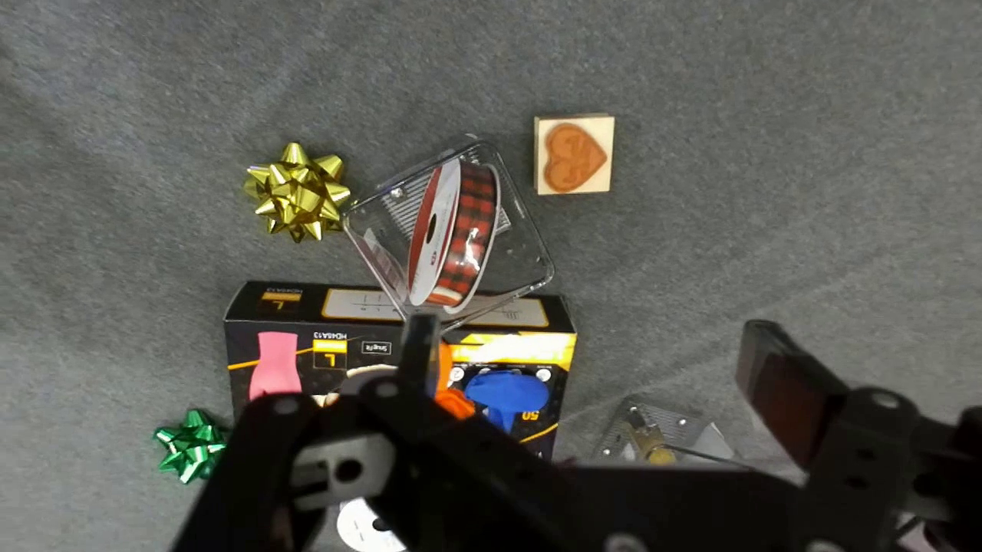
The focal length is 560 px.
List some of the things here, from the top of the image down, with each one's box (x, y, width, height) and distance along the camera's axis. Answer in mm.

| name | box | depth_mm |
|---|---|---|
| wooden heart stamp | [544, 123, 64, 69] | 375 |
| clear plastic container | [343, 135, 212, 195] | 429 |
| plaid ribbon spool | [409, 159, 91, 155] | 307 |
| green gift bow | [154, 409, 72, 76] | 460 |

